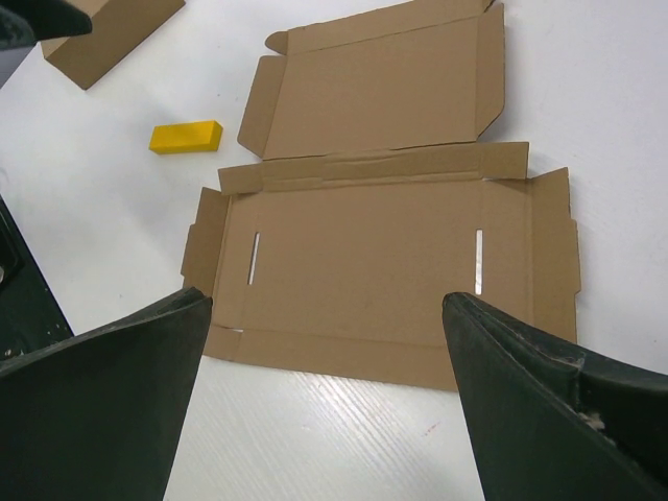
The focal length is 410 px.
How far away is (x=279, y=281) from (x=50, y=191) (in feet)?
1.226

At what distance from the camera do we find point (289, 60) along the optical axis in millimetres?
429

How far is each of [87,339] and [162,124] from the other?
1.455 ft

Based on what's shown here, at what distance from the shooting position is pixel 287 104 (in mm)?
412

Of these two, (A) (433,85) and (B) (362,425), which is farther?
(A) (433,85)

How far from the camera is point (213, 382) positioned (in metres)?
0.359

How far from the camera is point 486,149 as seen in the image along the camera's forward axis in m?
0.306

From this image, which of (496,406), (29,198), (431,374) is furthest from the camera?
(29,198)

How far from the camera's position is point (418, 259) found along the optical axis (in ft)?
1.049

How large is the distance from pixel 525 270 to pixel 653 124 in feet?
0.443

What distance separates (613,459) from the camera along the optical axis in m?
0.061

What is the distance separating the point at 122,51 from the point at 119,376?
0.585 meters

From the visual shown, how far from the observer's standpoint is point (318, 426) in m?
0.313

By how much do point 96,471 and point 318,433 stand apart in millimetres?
255

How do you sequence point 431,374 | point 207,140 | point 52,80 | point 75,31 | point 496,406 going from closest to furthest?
1. point 496,406
2. point 431,374
3. point 75,31
4. point 207,140
5. point 52,80

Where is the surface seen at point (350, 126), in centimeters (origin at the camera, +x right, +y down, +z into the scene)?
(1.7, -11.1, 37.7)

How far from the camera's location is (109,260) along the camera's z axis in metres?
0.450

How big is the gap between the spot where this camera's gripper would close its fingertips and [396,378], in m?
0.178

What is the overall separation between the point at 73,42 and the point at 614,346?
64.6 centimetres

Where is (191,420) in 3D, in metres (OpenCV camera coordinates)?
(-0.123, 0.151, 0.357)

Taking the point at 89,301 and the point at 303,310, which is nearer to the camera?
the point at 303,310

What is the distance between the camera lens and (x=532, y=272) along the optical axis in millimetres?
285

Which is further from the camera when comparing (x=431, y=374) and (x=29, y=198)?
(x=29, y=198)

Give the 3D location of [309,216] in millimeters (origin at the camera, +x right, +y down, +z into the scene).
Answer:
(-20, -27, 368)

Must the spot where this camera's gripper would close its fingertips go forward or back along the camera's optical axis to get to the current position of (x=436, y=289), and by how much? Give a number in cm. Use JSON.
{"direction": "forward", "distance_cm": 15.9}

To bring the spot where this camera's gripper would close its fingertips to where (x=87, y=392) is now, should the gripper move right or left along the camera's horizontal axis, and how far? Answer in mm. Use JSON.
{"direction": "left", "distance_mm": 43}

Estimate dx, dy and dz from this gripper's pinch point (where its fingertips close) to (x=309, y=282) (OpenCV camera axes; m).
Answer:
(-0.016, 0.011, 0.200)
